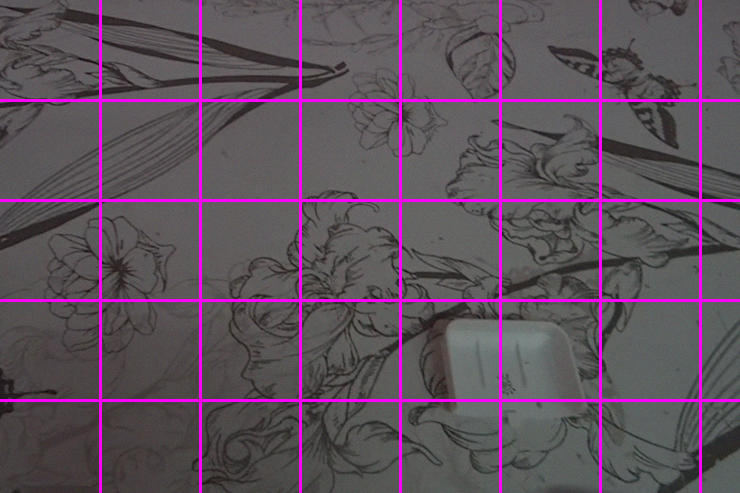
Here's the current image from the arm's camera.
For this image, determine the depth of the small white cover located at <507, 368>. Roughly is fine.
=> Approx. 253 millimeters
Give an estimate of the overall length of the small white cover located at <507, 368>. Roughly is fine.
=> Approx. 61 millimeters
